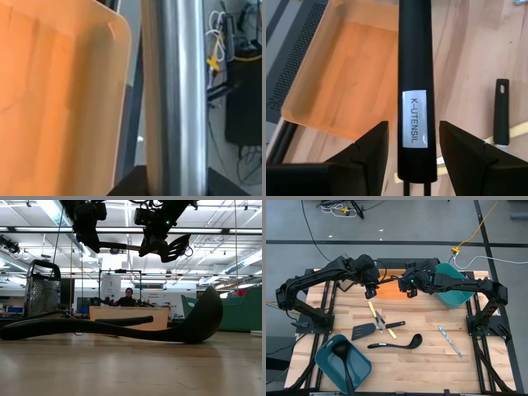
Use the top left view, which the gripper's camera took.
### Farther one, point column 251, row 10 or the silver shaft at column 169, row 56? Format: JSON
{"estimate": "point column 251, row 10"}

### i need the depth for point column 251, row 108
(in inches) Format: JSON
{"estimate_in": 92.7}

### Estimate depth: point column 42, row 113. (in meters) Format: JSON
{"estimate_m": 0.370}

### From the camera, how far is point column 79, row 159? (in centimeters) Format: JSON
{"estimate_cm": 37.4}

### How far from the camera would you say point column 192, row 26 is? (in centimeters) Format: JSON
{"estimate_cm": 8.5}

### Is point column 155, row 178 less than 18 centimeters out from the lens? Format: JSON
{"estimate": true}

